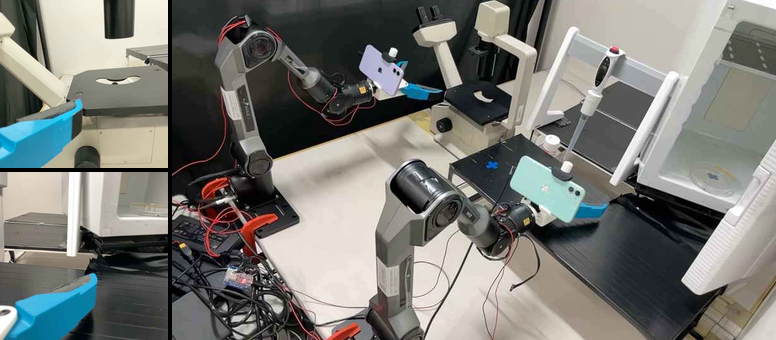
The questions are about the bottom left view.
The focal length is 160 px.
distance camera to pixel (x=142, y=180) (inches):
21
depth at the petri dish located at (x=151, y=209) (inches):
13
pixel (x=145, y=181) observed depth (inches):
21
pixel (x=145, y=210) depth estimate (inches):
13
